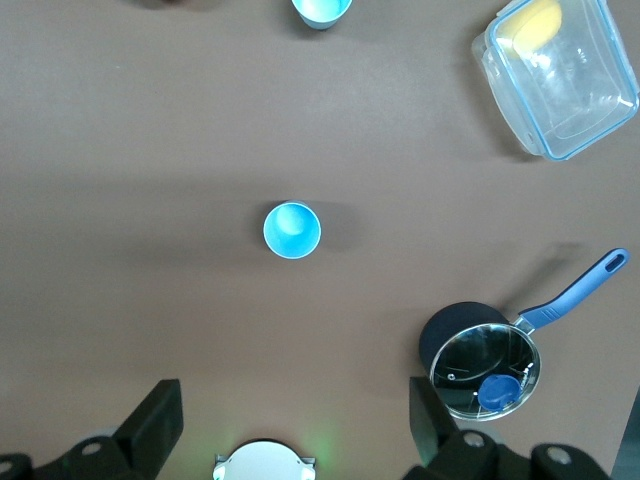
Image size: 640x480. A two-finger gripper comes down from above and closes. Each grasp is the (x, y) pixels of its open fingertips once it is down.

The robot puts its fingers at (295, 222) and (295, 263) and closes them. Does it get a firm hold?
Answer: Yes

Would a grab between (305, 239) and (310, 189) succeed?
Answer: No

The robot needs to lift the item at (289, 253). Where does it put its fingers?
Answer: [[263, 221], [321, 233]]

